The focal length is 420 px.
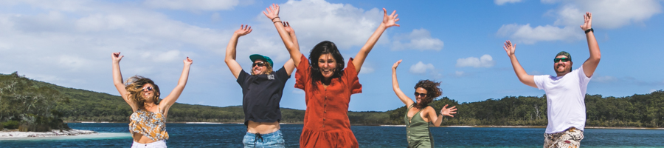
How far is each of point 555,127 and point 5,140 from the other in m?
56.7

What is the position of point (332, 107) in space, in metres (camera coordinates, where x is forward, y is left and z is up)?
(3.45, 0.00, -0.28)

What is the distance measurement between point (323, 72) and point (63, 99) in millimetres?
63146

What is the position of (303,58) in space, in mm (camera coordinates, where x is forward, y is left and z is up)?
(3598, 244, 136)

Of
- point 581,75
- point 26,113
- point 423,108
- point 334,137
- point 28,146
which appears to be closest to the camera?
point 334,137

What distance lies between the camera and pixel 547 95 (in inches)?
199

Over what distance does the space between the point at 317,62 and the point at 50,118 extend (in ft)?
208

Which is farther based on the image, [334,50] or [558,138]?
[558,138]

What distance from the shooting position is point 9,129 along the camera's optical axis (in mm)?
50188

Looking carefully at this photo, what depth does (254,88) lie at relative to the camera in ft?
16.5

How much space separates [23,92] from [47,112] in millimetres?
4308

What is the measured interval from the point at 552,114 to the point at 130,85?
205 inches

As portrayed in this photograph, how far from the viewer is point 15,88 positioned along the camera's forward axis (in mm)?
53812

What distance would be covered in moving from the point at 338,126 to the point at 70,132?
6737cm

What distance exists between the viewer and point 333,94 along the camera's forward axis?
3441mm

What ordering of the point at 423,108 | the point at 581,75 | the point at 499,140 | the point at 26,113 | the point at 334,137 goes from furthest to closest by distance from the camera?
1. the point at 499,140
2. the point at 26,113
3. the point at 423,108
4. the point at 581,75
5. the point at 334,137

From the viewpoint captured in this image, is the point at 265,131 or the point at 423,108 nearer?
the point at 265,131

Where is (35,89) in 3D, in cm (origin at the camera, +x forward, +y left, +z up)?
(5528, 3910, -209)

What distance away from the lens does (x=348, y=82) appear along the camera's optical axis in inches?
139

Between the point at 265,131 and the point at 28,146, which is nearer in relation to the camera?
the point at 265,131

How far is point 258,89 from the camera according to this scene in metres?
4.99

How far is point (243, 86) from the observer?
5203mm

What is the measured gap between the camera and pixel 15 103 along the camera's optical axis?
2028 inches
